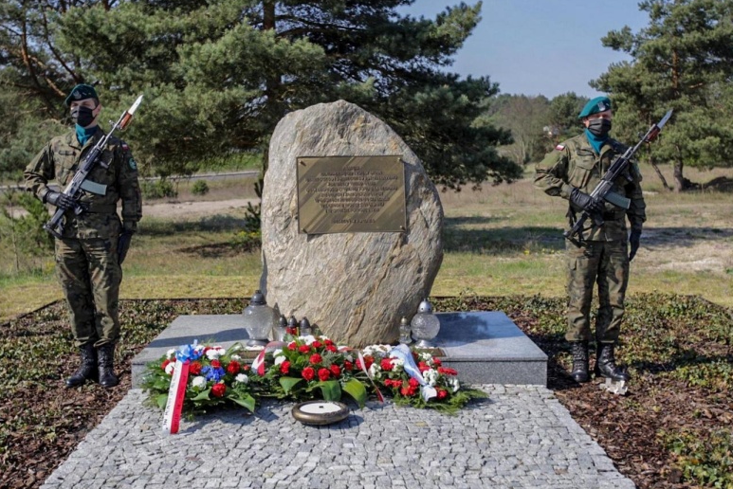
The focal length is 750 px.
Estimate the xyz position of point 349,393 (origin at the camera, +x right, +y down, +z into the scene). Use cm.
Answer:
(-12, 104, 528)

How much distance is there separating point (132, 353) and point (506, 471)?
4087 mm

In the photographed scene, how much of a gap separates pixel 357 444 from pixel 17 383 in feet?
10.2

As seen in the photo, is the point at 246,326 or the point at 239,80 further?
the point at 239,80

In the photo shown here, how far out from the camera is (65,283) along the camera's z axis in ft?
19.2

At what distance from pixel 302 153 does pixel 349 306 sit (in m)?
1.28

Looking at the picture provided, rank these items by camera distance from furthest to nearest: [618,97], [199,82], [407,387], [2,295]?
[618,97], [199,82], [2,295], [407,387]

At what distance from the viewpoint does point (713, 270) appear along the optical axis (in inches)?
483

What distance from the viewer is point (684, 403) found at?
5533 mm

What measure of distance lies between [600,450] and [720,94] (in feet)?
100

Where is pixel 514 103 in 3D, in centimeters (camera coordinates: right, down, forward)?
(1420, -1353, 7250)

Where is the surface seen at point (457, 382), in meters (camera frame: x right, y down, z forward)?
(0.66, 1.00, 5.48)

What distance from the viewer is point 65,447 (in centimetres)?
471

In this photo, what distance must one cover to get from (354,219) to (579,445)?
2.43 metres

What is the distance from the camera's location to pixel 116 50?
13.8 meters

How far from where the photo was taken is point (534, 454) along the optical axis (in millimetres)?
4501

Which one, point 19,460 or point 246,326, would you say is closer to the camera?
point 19,460

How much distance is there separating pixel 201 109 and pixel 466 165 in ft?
16.7

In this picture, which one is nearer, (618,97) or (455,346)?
(455,346)

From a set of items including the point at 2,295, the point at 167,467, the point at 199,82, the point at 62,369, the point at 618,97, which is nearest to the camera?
the point at 167,467

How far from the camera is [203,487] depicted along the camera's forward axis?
400 cm

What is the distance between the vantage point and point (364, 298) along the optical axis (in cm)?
597

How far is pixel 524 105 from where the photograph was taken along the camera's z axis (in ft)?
233
